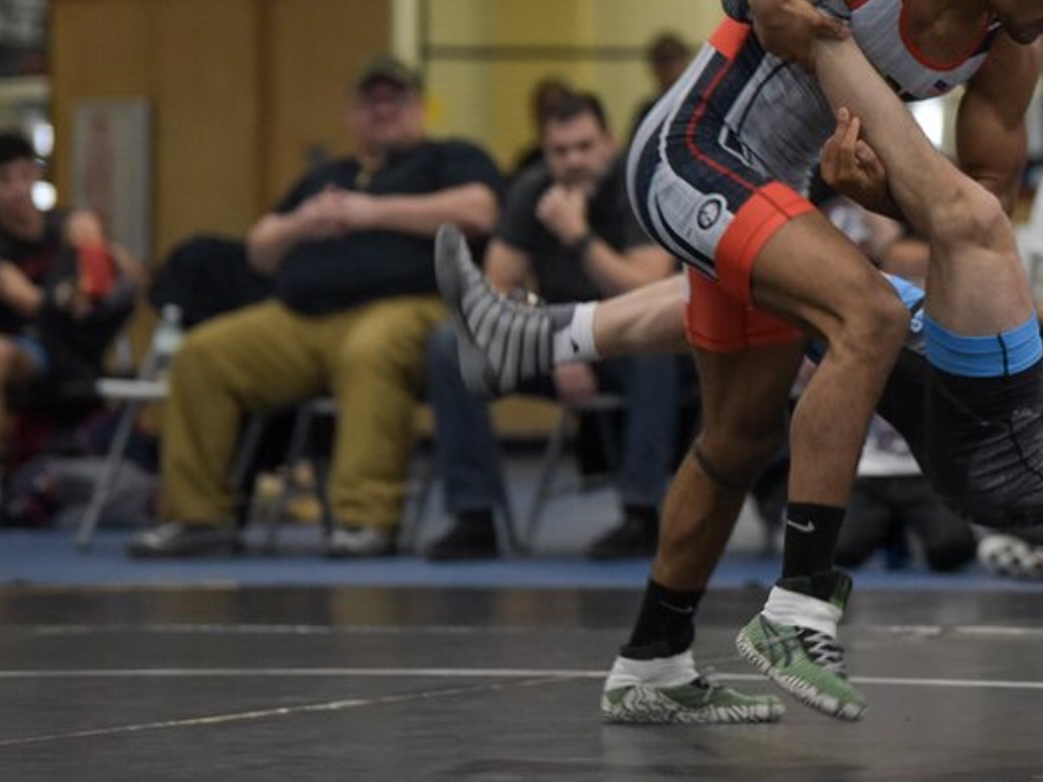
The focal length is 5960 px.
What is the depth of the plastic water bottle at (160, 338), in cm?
1928.1
